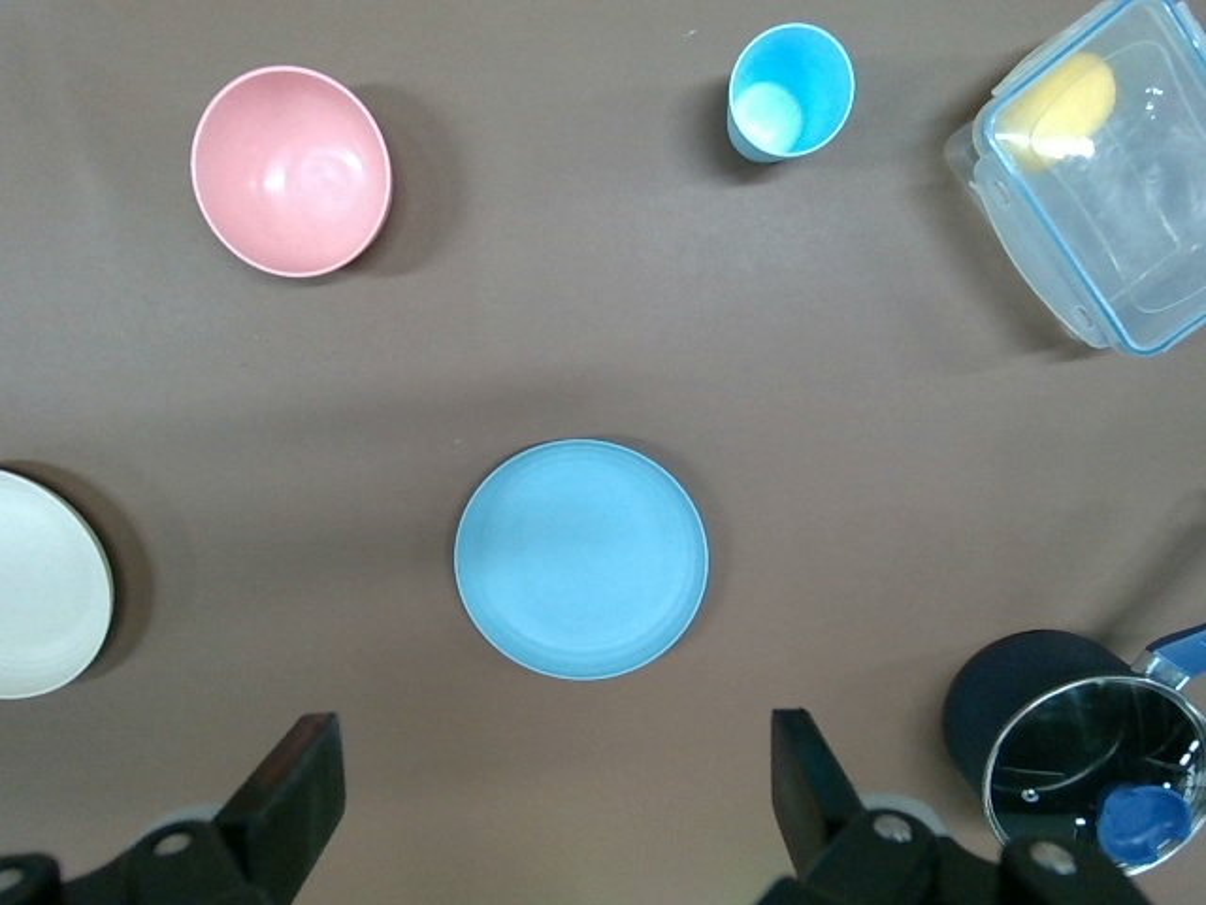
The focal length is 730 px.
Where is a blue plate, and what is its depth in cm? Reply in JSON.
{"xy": [579, 559], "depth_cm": 59.3}
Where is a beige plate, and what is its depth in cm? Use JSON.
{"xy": [44, 585], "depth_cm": 58.9}
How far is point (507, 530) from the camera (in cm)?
58.8
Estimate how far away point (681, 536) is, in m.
0.58
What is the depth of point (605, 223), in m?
0.54
